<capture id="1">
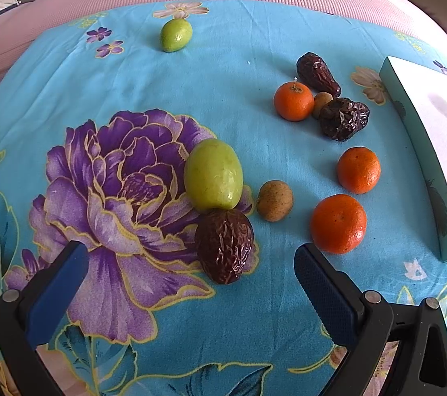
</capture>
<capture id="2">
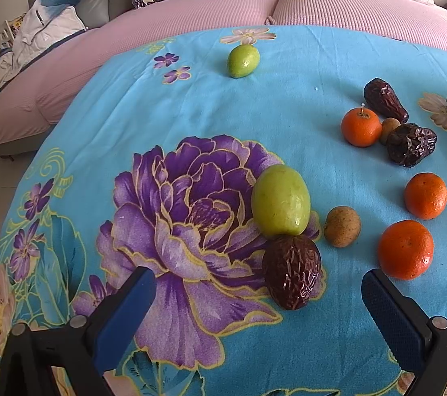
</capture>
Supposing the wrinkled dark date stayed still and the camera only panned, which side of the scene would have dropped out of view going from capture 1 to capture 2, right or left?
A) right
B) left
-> A) right
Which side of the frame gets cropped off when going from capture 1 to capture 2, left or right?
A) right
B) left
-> A) right
